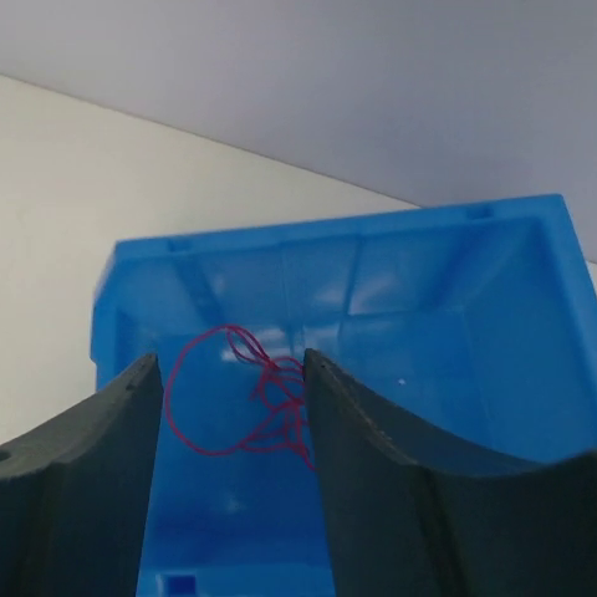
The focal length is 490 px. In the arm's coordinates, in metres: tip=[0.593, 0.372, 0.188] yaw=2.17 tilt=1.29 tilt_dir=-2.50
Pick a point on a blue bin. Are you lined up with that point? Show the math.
Blue bin: at (460, 311)
Going straight down, the gripper lands at: (269, 436)
Gap right in the image: about 0.120 m
Gap up in the image: about 0.071 m
Image right, in the arm's axes = (cos(yaw), sin(yaw)) = (cos(2.17), sin(2.17)) = (-0.564, 0.826)
Image up, in the arm's axes = (-sin(yaw), cos(yaw)) = (-0.826, -0.564)
Move = gap right * image right + gap up * image up = 0.120 * (-0.564, 0.826) + 0.071 * (-0.826, -0.564) = (-0.126, 0.059) m
New position = tip + move = (0.593, 0.372) + (-0.126, 0.059) = (0.467, 0.431) m
Length of the move = sqrt((-0.126)^2 + 0.059^2) = 0.139 m
Lined up (within 0.02 m)? 0.139 >= 0.02, so no
